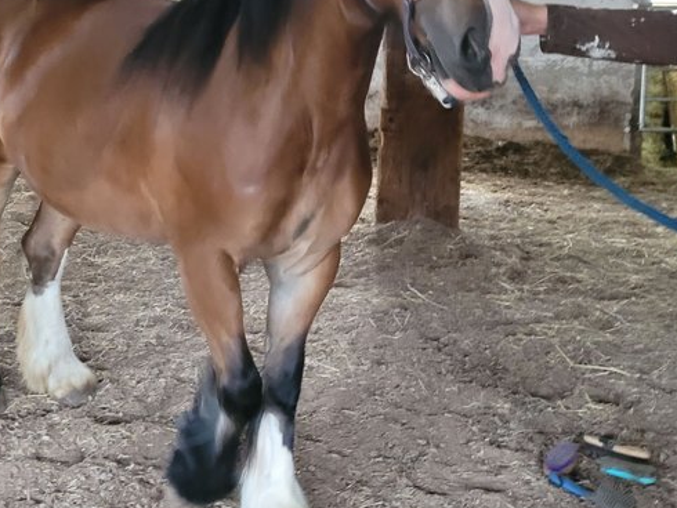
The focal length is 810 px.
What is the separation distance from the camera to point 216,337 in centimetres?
180

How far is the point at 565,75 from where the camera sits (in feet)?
23.7

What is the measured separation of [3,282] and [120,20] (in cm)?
175

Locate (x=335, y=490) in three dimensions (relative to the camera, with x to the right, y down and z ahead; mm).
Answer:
(-18, 551, 2068)

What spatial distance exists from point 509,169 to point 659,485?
14.9 ft

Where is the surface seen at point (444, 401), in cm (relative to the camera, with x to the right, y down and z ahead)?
(31, 42, 259)

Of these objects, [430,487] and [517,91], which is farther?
[517,91]

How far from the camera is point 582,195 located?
579 centimetres

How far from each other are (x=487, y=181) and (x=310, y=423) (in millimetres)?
4044

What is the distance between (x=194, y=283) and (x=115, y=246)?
2.47m

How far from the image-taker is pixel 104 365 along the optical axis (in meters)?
2.69

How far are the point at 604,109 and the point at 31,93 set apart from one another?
6111 mm

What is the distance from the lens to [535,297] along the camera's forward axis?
358 centimetres

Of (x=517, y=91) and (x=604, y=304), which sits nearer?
(x=604, y=304)

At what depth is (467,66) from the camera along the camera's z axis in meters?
1.35

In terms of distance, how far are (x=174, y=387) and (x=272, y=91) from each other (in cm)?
126

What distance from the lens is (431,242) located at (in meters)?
4.03

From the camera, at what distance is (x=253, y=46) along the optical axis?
5.34 ft

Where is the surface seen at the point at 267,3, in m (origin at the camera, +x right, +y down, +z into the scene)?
(-0.15, -0.52, 1.60)

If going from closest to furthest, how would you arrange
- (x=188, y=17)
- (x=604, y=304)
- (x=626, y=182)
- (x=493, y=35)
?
(x=493, y=35)
(x=188, y=17)
(x=604, y=304)
(x=626, y=182)

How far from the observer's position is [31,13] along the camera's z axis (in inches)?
91.5

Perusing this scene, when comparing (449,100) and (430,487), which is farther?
(430,487)

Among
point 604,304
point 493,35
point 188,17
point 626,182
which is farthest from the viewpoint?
point 626,182
